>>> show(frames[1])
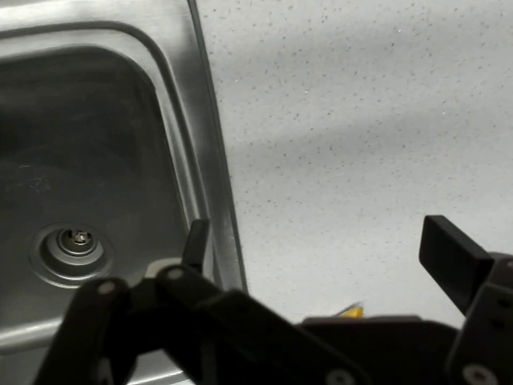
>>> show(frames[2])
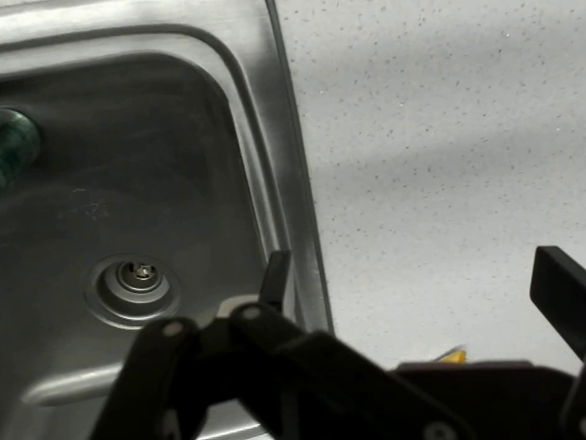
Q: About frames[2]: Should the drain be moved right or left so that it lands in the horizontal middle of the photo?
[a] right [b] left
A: a
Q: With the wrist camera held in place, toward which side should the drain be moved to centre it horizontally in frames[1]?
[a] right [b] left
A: a
